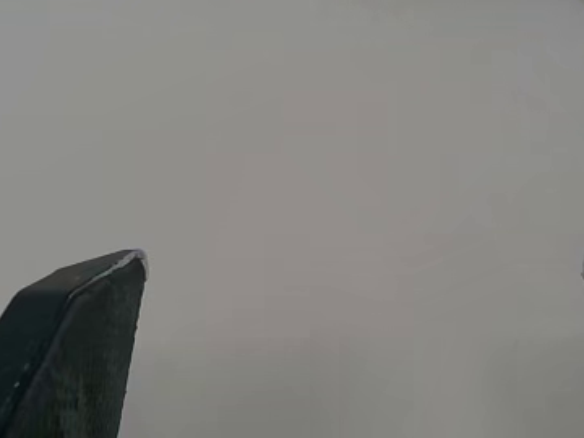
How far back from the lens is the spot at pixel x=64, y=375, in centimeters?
6.9 cm.
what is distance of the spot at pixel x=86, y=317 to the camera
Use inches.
3.0 in.
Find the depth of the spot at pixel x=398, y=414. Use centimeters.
10.6 cm.
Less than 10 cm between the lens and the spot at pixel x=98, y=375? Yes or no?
Yes.
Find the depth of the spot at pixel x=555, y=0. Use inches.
9.5 in.
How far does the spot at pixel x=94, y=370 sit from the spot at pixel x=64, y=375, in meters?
0.010 m.
